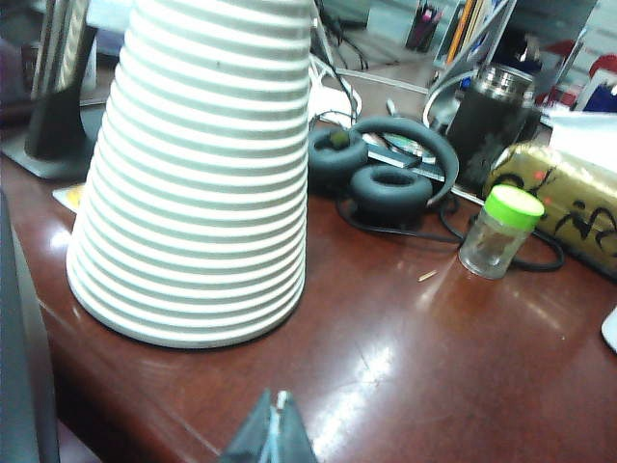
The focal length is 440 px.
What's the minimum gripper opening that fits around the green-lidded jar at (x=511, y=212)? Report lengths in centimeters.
Something like 4.6 centimeters.
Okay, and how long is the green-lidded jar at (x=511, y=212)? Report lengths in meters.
0.091 meters or so.
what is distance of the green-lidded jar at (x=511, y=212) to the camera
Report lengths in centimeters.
39.8 centimeters or so.
